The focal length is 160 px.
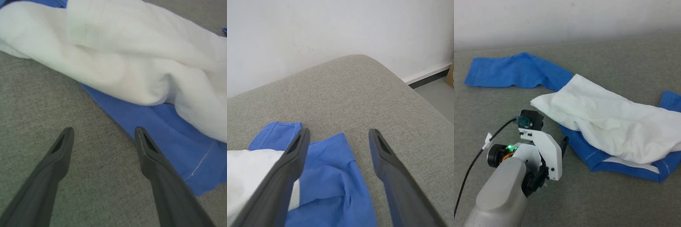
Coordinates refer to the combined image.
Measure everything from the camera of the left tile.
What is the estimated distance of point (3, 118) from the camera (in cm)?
10.2

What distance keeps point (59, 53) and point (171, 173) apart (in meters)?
0.097

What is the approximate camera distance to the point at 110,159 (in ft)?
0.381

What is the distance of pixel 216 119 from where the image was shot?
0.360ft

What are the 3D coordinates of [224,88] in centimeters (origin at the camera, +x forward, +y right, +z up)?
(13.9, 10.0, 2.2)

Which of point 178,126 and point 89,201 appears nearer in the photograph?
point 89,201

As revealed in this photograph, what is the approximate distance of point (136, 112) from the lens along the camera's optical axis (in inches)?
4.83

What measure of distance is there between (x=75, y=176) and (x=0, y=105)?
0.235ft

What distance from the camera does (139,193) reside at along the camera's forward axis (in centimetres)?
11.6

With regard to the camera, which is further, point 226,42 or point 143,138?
point 226,42

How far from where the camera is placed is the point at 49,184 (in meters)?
0.068

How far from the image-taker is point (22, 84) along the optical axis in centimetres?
11.5

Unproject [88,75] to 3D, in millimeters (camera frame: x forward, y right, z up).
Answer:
(104, -17, 25)

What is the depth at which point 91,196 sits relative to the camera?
104 millimetres

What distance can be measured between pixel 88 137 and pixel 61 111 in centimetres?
2.8

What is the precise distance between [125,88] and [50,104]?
0.057 m

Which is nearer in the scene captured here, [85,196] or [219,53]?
[85,196]
